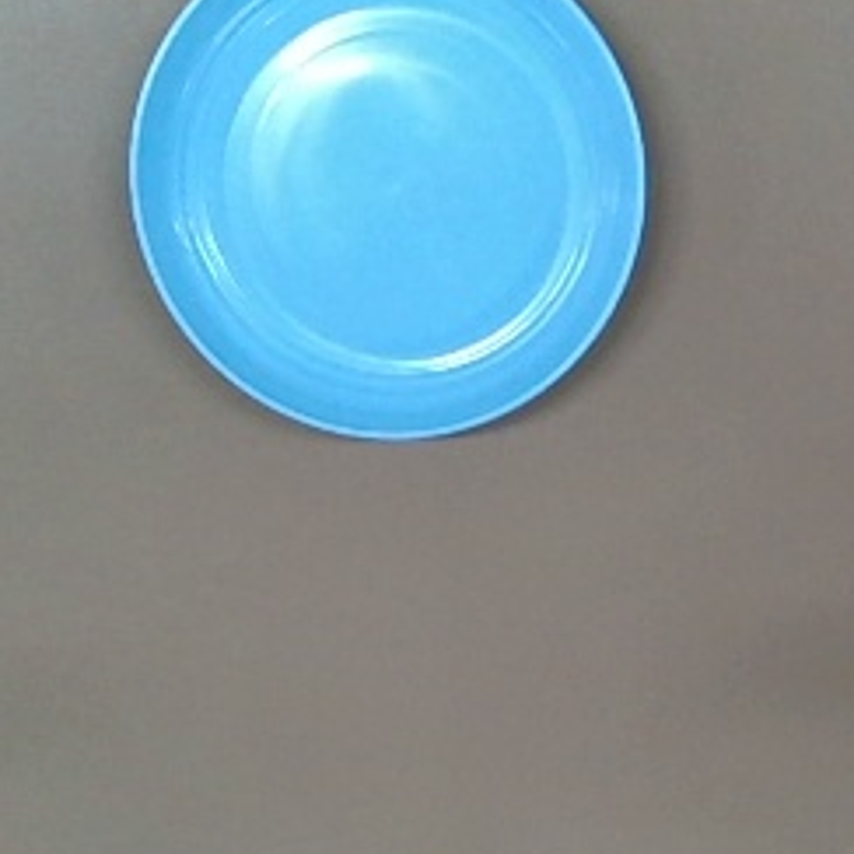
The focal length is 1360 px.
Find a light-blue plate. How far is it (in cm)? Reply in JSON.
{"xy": [386, 131], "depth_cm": 53.4}
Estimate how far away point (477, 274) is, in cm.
54.8
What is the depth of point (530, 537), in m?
0.58
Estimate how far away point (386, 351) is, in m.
0.56
